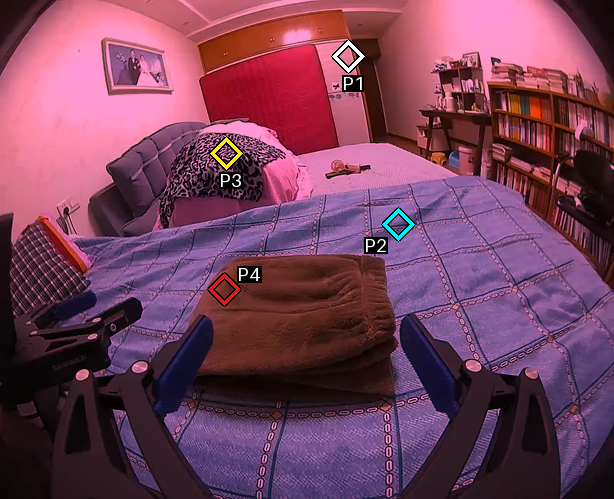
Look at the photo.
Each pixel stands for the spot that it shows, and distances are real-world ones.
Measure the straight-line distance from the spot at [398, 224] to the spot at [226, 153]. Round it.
93 cm
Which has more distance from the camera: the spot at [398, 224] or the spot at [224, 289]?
the spot at [398, 224]
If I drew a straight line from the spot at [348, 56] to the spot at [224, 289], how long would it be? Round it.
380 cm
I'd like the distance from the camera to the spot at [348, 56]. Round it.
258 cm
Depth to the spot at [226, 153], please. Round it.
107 cm
